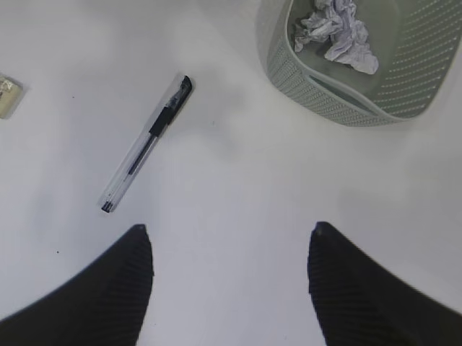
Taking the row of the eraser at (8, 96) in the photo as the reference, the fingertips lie below it.
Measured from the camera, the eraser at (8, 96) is 31 centimeters away.
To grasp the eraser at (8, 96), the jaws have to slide left.
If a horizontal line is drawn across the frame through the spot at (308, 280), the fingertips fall above it.
